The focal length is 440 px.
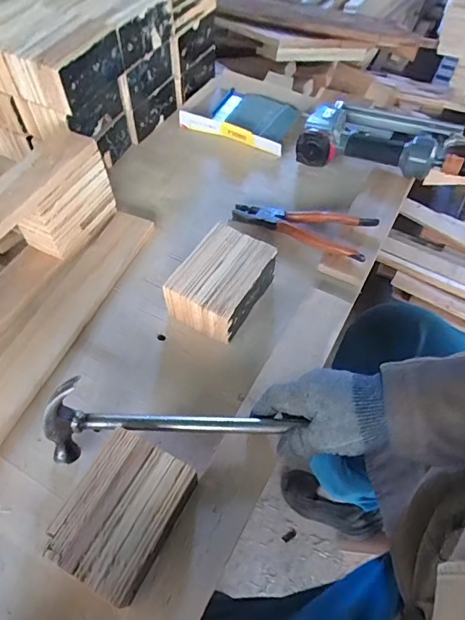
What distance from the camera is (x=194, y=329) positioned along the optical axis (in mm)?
535

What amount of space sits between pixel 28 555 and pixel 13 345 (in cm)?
23.1

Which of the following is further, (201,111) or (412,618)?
(201,111)

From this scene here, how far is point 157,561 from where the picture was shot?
0.389 metres

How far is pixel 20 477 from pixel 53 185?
32.7 cm

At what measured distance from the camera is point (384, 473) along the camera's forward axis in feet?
1.672

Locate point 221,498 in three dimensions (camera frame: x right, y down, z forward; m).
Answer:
(-0.011, 0.181, 0.417)

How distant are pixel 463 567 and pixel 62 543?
295 mm

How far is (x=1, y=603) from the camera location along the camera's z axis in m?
0.380

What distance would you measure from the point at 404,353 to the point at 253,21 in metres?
1.055

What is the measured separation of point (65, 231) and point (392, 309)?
46.6 centimetres

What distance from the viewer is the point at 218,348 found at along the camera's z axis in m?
0.526

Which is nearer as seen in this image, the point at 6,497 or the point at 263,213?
the point at 6,497

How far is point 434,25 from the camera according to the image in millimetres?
2133

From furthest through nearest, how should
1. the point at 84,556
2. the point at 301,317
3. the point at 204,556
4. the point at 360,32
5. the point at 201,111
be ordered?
the point at 360,32 → the point at 201,111 → the point at 301,317 → the point at 204,556 → the point at 84,556

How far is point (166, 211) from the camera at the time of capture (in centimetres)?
64.6

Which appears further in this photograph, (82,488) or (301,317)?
(301,317)

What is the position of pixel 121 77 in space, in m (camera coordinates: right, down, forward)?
(-0.160, -0.336, 0.646)

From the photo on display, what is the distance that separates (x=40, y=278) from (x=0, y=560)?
32.2 cm

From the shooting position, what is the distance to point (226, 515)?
41.3 centimetres

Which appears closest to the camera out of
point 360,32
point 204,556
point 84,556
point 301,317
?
point 84,556

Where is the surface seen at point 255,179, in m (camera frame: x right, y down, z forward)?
(0.035, -0.204, 0.698)

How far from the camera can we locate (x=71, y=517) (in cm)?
36.5
